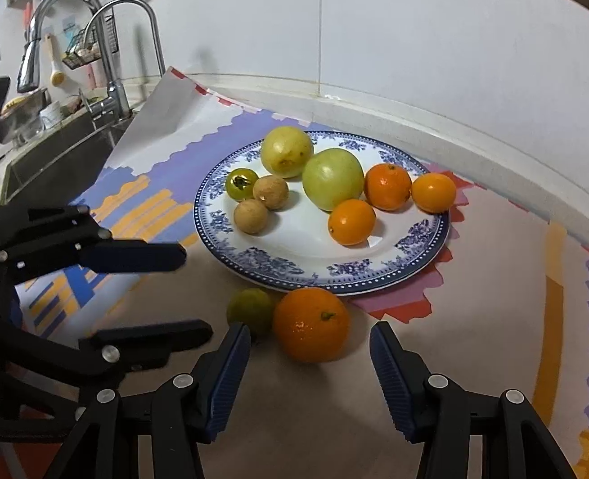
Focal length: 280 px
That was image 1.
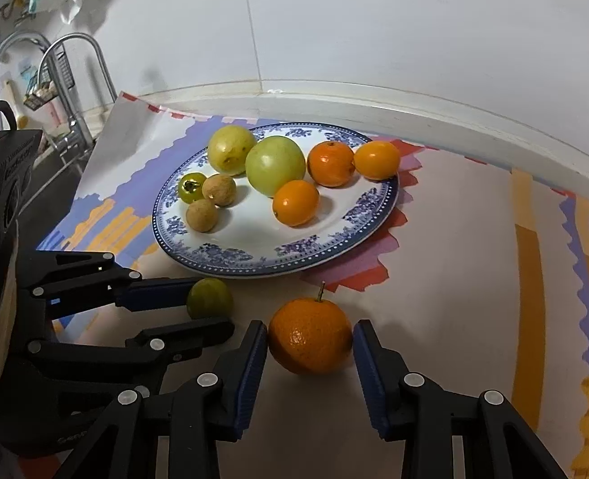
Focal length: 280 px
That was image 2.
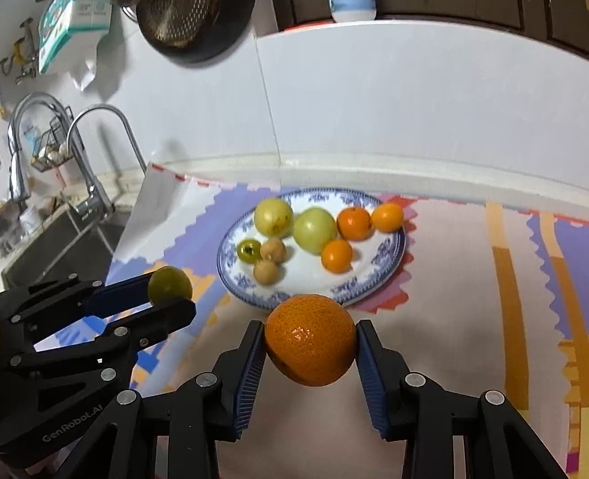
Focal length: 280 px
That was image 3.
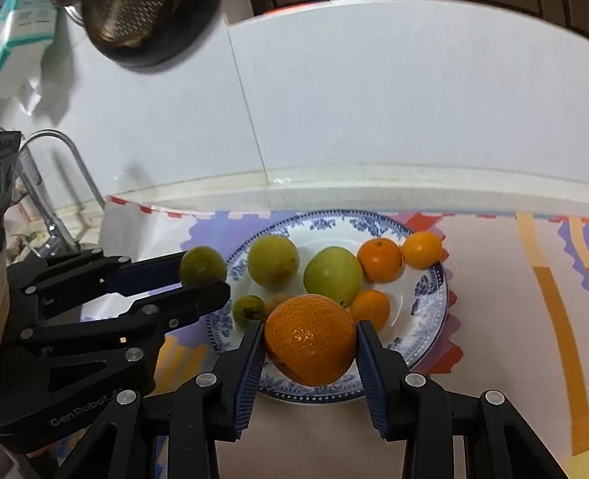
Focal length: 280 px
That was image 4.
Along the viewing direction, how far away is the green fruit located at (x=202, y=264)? 14.9 centimeters
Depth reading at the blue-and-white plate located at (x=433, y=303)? 19.8 centimeters
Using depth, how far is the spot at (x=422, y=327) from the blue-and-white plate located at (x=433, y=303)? 2.5 centimeters
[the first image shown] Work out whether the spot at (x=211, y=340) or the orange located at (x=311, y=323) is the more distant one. The spot at (x=211, y=340)
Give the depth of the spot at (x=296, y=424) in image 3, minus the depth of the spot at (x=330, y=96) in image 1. -14.2 centimeters
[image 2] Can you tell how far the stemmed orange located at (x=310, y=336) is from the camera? 10.7 centimeters
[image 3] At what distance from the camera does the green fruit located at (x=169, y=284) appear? 14.6 centimeters
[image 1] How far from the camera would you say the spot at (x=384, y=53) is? 23.5 centimeters
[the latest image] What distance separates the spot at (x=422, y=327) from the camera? 18.6 centimeters
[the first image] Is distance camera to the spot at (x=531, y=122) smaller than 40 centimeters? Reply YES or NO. YES
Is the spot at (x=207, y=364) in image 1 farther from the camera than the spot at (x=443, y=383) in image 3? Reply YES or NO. NO
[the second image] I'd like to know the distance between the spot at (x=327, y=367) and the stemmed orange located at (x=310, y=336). 1.7 centimeters
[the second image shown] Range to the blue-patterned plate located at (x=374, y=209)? 19.2 centimeters
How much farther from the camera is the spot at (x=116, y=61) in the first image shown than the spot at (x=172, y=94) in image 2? 16.3 centimeters
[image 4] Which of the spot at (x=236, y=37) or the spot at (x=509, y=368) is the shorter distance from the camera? The spot at (x=509, y=368)
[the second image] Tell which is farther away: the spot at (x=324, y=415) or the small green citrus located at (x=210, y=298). The small green citrus located at (x=210, y=298)
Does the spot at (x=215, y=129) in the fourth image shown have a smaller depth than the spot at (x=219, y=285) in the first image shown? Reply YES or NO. NO
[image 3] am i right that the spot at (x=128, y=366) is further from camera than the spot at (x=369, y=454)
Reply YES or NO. NO
